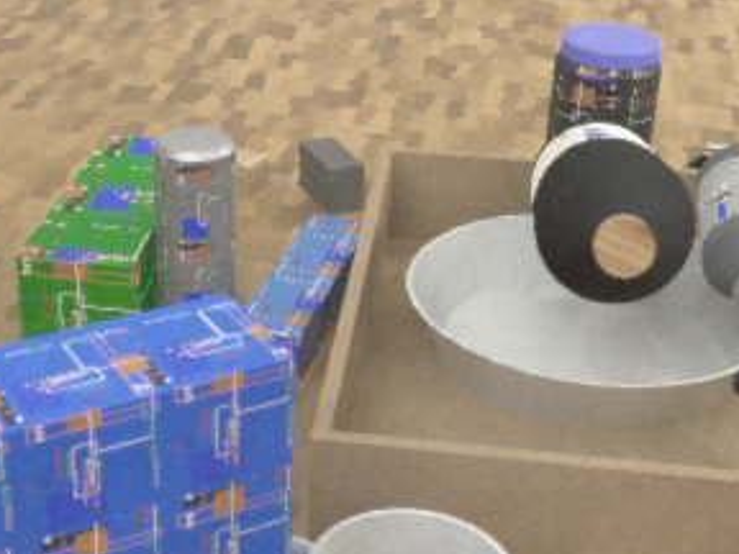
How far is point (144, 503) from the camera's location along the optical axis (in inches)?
20.90

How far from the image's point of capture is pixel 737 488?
694mm

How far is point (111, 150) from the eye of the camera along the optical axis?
1045 mm

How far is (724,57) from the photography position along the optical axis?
5.005 feet

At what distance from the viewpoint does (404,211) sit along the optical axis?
3.523 feet

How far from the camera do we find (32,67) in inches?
55.47

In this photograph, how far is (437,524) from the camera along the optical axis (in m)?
0.66

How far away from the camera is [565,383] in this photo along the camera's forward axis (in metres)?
0.82

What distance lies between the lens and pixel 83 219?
0.94m
